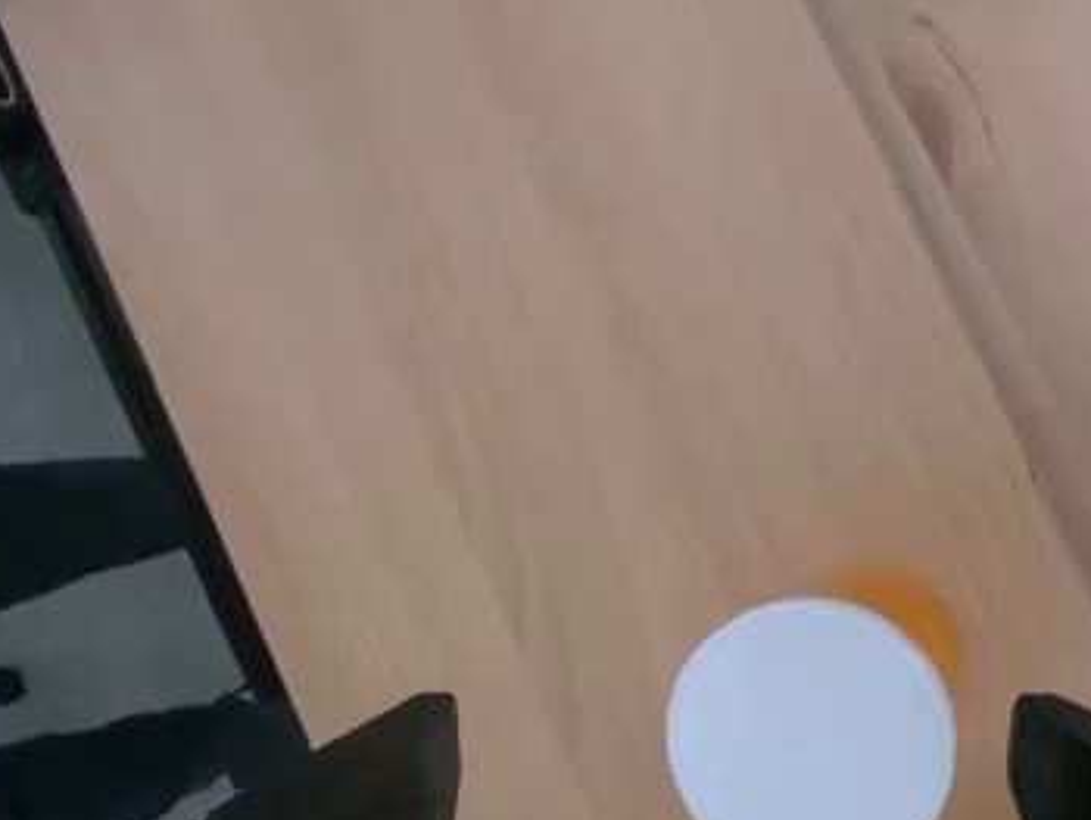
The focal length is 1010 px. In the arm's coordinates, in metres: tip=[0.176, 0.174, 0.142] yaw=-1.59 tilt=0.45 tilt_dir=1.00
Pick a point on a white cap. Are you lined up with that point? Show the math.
White cap: pixel (815, 712)
Spot straight below the gripper: (840, 644)
Gap right in the image ≈ -0.004 m
Gap up in the image ≈ -0.011 m
Image right, in the arm's axes = (cos(yaw), sin(yaw)) = (cos(-1.59), sin(-1.59)) = (-0.019, -1.000)
Image up, in the arm's axes = (-sin(yaw), cos(yaw)) = (1.000, -0.019)
Move = gap right × image right + gap up × image up = -0.004 × (-0.019, -1.000) + (-0.011) × (1.000, -0.019) = (-0.011, 0.004) m
Target = tip + move = (0.176, 0.174) + (-0.011, 0.004) = (0.165, 0.178) m
Length of the move = √((-0.011)² + 0.004²) = 0.012 m
Lined up (within 0.02 m)? 0.012 < 0.02, so yes
